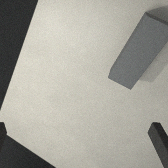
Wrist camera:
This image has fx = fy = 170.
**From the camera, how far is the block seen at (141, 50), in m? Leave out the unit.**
0.320

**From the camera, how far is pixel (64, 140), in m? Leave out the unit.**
0.565

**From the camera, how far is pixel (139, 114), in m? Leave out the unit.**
0.445

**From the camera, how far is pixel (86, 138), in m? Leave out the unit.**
0.532

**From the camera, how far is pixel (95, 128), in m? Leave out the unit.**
0.505

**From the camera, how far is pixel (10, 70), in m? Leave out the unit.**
1.501

